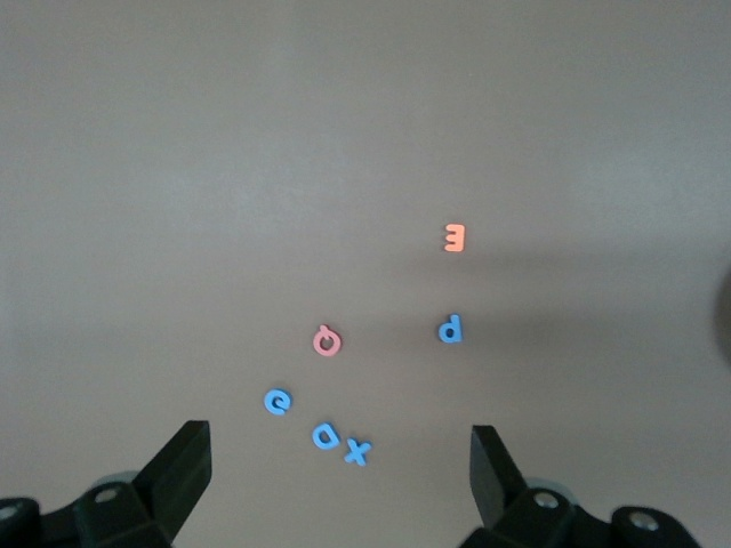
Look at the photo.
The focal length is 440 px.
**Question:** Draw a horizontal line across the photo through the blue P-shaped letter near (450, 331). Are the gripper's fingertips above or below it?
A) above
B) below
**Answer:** B

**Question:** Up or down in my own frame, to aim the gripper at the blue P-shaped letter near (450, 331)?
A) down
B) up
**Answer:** A

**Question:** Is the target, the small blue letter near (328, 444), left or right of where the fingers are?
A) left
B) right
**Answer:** A

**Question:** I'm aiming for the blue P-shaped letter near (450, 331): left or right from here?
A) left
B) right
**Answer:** B

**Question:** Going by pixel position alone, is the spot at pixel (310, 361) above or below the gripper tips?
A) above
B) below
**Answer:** A

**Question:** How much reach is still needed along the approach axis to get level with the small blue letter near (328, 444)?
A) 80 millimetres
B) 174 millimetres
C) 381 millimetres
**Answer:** C

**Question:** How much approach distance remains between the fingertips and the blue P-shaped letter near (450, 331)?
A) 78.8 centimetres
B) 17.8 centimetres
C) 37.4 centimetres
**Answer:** C

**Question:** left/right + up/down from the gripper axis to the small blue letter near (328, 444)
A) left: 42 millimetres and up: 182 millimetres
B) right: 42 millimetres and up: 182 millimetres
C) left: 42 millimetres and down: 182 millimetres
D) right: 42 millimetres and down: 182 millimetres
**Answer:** C

